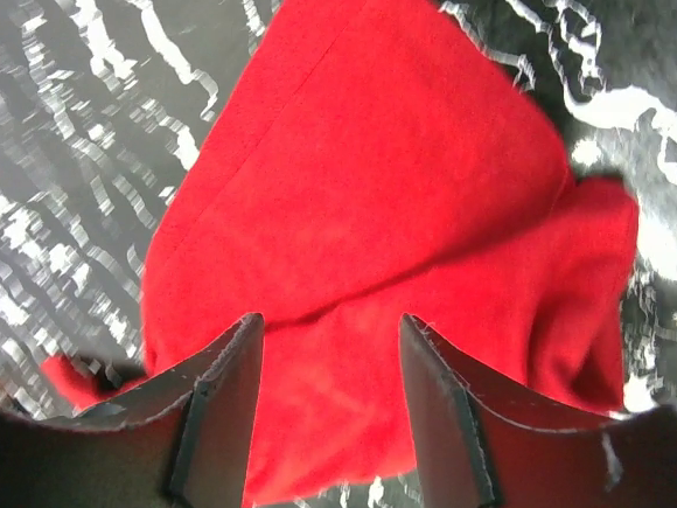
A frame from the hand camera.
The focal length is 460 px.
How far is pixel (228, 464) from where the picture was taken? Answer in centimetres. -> around 10.3 centimetres
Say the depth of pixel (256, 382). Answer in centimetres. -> around 14.1 centimetres
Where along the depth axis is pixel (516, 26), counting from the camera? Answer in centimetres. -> around 20.3 centimetres
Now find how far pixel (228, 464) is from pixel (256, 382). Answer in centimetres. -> around 3.9 centimetres
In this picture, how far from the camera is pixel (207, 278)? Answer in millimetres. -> around 329 millimetres
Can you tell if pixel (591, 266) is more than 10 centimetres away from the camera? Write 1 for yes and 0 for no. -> 1
